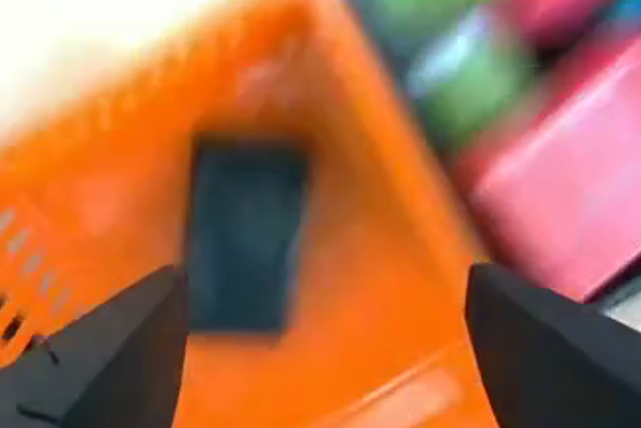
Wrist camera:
Compared with the jaws, the orange tray at (336, 427) is off to the right.
Along the camera's viewing axis, the orange tray at (336, 427) is 22 cm out.
The vertical component of the orange tray at (336, 427)'s offset from the gripper axis, in the wrist image, is 10 cm down.
